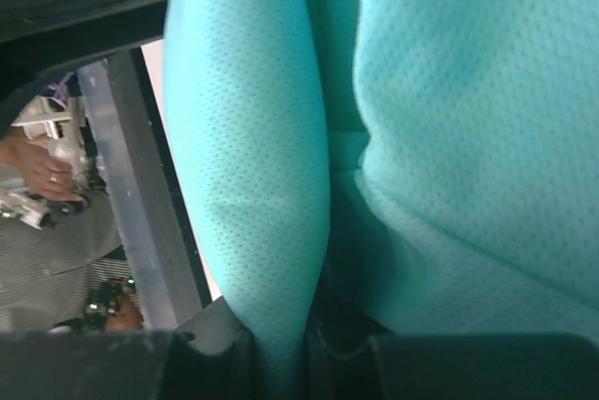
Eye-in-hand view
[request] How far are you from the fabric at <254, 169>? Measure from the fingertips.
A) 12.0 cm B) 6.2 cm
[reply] B)
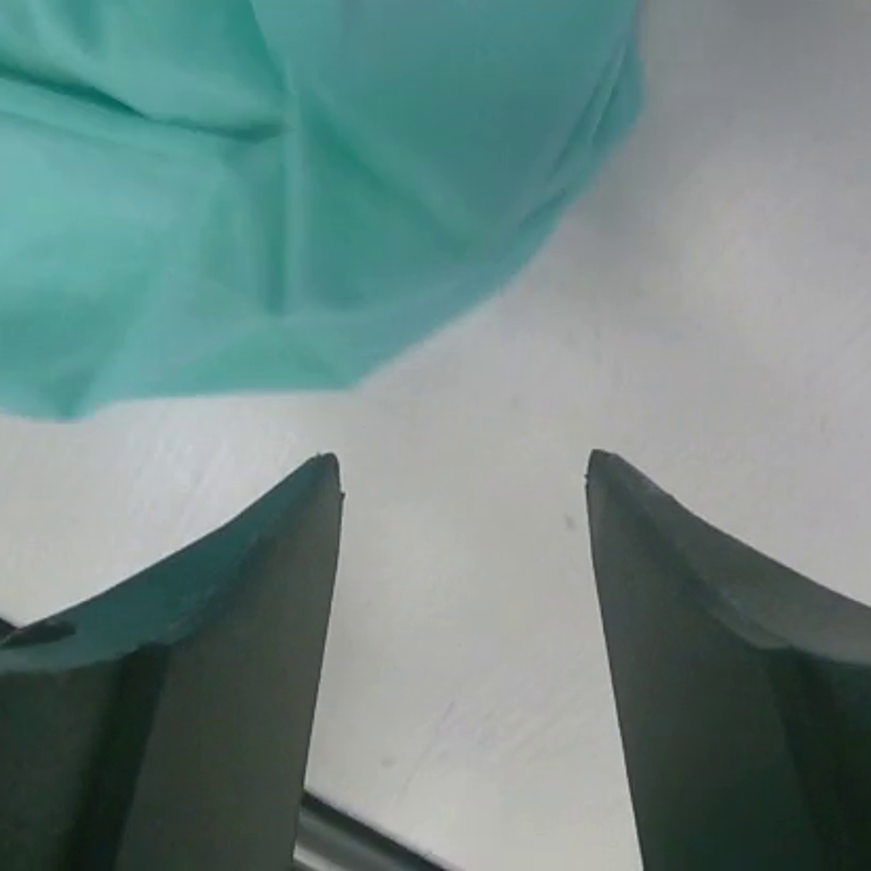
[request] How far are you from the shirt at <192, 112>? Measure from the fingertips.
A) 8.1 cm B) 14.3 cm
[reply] B)
